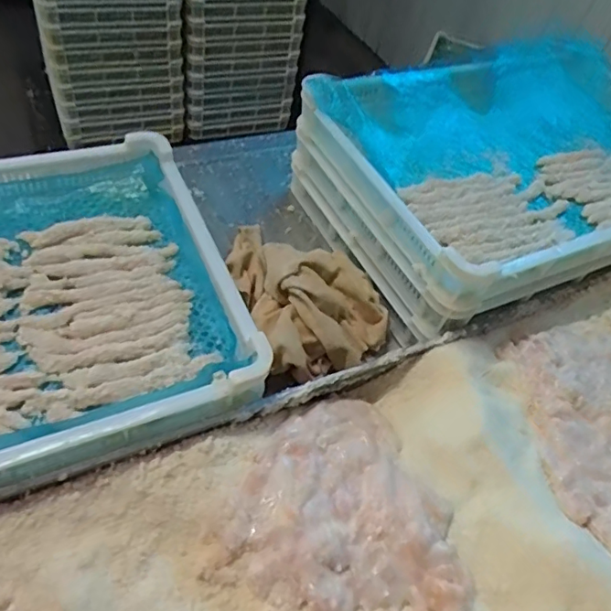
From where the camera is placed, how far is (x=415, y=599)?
18.35 inches

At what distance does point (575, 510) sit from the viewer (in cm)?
51.4

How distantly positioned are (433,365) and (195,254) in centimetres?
30.5

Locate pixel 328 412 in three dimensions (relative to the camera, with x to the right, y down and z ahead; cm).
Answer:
(2.4, 11.0, 57.0)

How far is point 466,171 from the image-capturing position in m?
0.768

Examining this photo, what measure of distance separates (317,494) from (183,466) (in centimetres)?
12.5

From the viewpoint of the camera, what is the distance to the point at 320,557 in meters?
0.462

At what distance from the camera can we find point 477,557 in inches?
19.34

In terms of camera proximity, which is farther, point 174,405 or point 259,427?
point 259,427

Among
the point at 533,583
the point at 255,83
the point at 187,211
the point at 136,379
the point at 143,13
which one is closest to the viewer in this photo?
the point at 533,583

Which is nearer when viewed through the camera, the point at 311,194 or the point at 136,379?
the point at 136,379

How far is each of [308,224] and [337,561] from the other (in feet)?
1.665

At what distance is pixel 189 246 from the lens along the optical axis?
0.667 metres

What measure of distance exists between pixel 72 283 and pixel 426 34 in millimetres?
2343

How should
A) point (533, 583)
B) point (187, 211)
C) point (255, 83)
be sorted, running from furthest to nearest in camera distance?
point (255, 83) > point (187, 211) > point (533, 583)

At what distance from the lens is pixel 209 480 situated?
0.504 metres

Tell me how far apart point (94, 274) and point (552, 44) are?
0.865 meters

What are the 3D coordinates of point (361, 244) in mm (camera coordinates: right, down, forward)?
(76, -82, 742)

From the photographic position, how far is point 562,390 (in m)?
0.594

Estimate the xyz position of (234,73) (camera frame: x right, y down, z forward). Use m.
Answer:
(-0.239, -0.781, 1.856)

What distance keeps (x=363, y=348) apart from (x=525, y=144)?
432 mm

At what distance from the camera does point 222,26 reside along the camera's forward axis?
165.8 cm

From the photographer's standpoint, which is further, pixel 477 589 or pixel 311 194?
pixel 311 194
